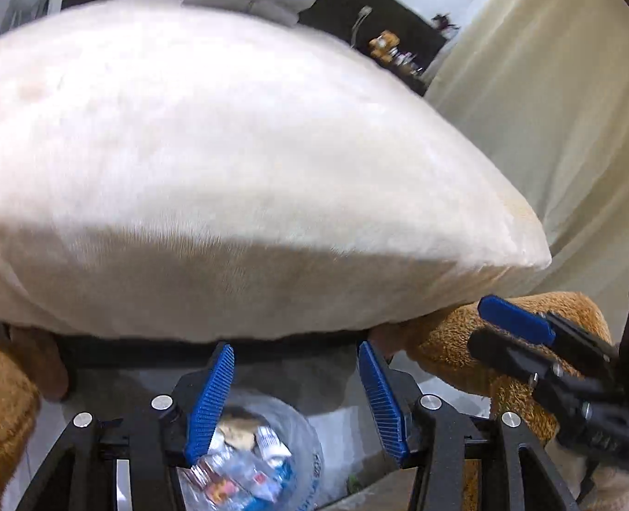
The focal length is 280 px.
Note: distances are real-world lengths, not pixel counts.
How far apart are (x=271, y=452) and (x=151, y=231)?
46.7cm

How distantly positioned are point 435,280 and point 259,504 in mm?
484

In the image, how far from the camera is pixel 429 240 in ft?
0.905

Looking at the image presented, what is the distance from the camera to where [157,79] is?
0.190 meters

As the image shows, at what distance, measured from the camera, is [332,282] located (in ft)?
0.793

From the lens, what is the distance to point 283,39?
23.37 inches

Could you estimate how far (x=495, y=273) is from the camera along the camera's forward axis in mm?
388

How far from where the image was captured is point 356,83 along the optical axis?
1.652 feet

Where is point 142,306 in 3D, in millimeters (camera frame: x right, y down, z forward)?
(-126, 36, 180)

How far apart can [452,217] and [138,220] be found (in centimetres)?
32.2

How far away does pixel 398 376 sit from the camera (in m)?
0.092

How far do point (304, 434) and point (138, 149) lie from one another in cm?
44.9

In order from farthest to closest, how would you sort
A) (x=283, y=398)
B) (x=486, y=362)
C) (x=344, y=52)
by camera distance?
(x=344, y=52), (x=283, y=398), (x=486, y=362)

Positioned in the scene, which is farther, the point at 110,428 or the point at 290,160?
the point at 290,160

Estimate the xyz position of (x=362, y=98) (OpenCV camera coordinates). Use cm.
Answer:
(8.4, -26.8, 42.8)

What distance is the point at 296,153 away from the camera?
0.715ft

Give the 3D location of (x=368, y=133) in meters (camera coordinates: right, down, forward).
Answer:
(0.062, -0.138, 0.300)

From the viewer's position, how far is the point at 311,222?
203mm

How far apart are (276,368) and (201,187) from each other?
19.86 inches

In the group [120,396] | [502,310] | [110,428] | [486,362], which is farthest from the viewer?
[120,396]

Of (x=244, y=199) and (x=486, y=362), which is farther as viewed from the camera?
(x=244, y=199)

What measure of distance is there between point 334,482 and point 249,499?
0.196 meters

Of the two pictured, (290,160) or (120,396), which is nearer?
(290,160)
